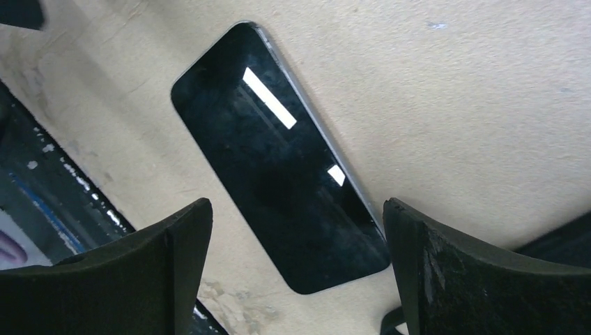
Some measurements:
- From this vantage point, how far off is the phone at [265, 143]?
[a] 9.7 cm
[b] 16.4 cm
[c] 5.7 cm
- b
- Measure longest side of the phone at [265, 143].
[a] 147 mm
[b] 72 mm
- a
